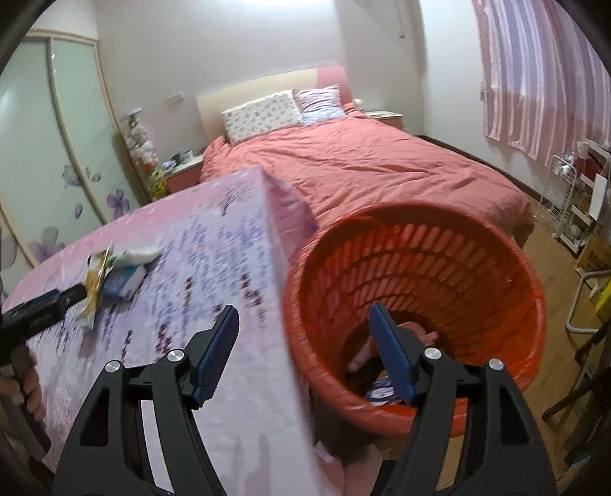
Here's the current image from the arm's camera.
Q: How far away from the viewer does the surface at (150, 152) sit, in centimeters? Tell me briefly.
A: From the viewpoint of this photo, the surface at (150, 152) is 177.6 cm away.
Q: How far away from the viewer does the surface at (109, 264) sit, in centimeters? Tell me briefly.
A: From the viewpoint of this photo, the surface at (109, 264) is 23.8 cm away.
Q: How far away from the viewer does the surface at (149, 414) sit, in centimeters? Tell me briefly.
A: From the viewpoint of this photo, the surface at (149, 414) is 12.6 cm away.
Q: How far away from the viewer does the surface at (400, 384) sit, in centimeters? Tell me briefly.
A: From the viewpoint of this photo, the surface at (400, 384) is 6.9 cm away.
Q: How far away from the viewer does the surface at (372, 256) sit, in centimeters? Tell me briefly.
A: From the viewpoint of this photo, the surface at (372, 256) is 34.2 cm away.
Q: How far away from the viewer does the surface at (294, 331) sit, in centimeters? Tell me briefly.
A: From the viewpoint of this photo, the surface at (294, 331) is 18.7 cm away.
